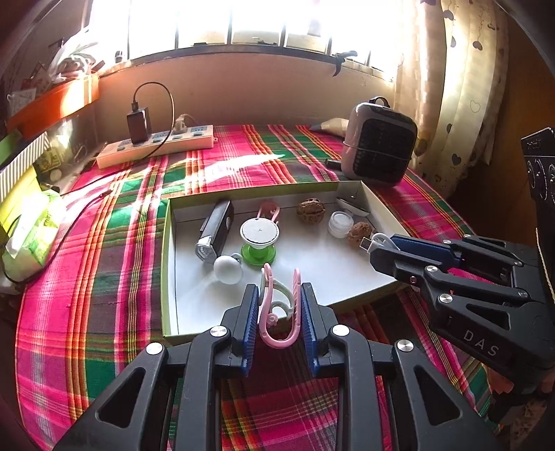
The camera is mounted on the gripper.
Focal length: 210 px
### I'd like to know the width of the white knob. In centimeters, please.
Just about 2.3 cm.

### If I drew a straight line from the green-rimmed white tray at x=167, y=264 to the charger at x=138, y=126, how long would it be? In centimeters, please.
Roughly 32.7 cm.

### Compute the depth of the green-rimmed white tray in camera coordinates. In centimeters, please.
About 15.8 cm.

### What is the distance between the white knob at x=228, y=270 and the green-based spool at x=259, y=239, measured point to point? In centimeters, please.
It's about 3.6 cm.

